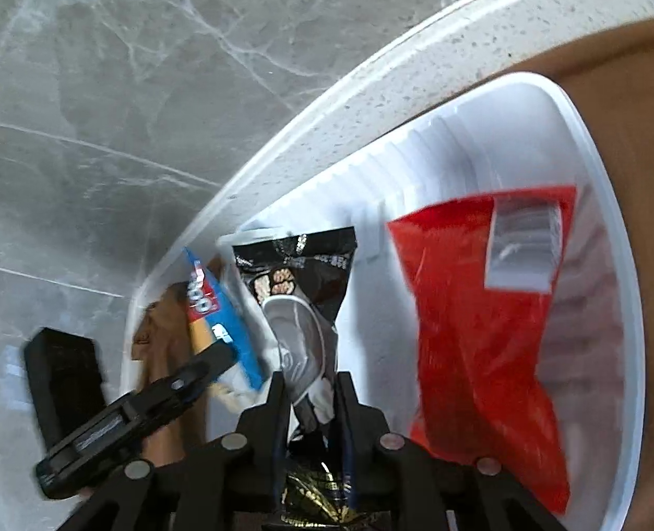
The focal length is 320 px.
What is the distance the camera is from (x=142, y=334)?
533mm

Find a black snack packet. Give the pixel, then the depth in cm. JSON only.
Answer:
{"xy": [300, 292], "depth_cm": 11.2}

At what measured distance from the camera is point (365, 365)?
17.2 cm

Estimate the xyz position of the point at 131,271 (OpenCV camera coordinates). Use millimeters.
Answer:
(-304, 3, 434)

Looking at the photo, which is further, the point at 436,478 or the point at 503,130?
the point at 503,130

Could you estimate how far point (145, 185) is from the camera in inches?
9.46

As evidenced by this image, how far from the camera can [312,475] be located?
85mm

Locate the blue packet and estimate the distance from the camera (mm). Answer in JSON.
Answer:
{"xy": [217, 319], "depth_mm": 209}

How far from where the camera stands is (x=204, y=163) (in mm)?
223

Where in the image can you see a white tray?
[620,303]

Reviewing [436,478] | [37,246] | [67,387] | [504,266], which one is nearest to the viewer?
[436,478]

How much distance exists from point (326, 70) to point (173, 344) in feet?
1.387

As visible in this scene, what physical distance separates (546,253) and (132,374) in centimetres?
67.5

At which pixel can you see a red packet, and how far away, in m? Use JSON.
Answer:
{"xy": [473, 335], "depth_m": 0.085}

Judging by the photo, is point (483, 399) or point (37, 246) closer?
point (483, 399)

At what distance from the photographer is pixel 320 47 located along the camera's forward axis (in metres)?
0.138

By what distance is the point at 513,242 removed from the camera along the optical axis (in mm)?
84

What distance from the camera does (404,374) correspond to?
0.151m

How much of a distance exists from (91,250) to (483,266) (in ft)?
1.489

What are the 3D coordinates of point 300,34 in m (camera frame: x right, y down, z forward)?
(-0.011, -0.117, 0.131)
